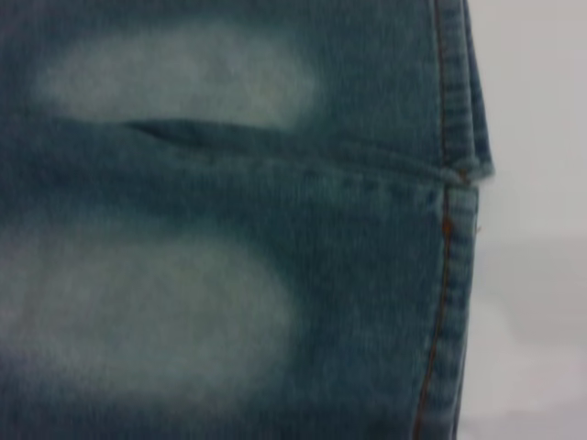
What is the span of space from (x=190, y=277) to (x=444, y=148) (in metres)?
0.144

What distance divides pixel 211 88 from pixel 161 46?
4.5cm

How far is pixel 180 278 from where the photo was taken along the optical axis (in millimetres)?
269

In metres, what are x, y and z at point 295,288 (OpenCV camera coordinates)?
(-0.002, 0.032, 0.263)

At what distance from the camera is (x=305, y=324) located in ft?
0.837

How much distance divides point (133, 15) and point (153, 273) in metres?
0.171

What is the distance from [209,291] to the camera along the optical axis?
265 millimetres

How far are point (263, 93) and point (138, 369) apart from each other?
0.528 ft

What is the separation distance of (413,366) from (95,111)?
21.8 cm

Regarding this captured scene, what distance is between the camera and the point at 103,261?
0.900ft

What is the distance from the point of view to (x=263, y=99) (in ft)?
1.021

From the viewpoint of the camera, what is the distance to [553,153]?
0.289 m

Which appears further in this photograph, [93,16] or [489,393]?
[93,16]

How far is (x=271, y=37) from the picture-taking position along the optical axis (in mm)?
330

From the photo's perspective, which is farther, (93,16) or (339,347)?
(93,16)

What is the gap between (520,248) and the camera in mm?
270

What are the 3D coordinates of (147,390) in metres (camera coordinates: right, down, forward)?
(-0.068, 0.075, 0.248)

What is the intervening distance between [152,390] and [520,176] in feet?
0.676

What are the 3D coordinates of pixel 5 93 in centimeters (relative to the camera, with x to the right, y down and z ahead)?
(-17.0, -7.4, 32.3)

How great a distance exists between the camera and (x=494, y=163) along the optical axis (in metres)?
0.289

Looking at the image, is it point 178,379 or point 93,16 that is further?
point 93,16
